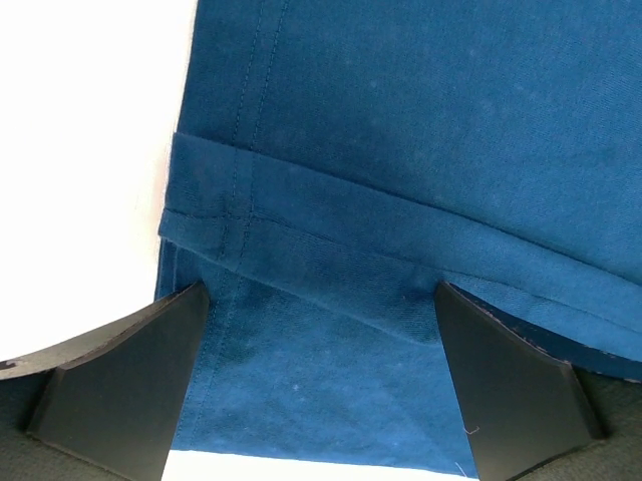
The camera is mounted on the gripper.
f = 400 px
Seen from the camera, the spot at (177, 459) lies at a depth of 0.182 m.
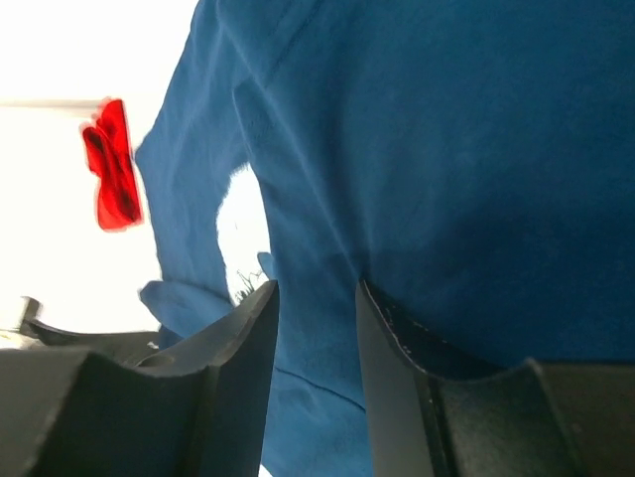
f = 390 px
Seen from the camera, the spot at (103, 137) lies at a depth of 0.561 m.
